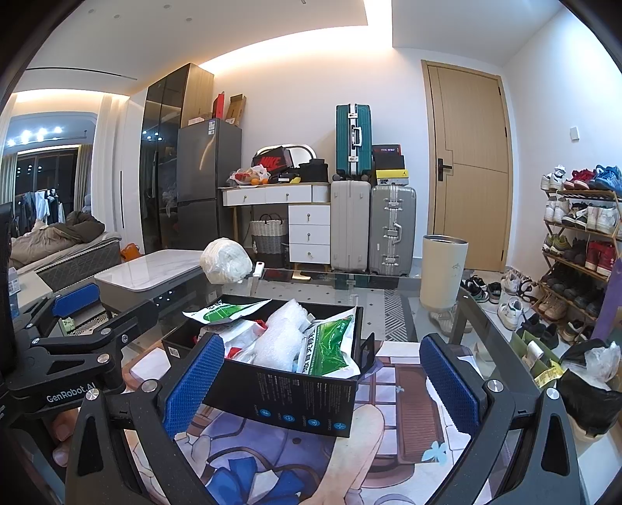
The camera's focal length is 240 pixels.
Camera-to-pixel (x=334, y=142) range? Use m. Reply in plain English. About 2.05 metres.
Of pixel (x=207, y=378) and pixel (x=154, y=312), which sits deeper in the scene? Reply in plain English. Pixel (x=154, y=312) lies farther out.
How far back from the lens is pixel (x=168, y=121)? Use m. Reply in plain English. I'd say 1.90 metres.
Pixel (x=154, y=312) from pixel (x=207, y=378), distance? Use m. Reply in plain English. That's roughly 0.09 metres.
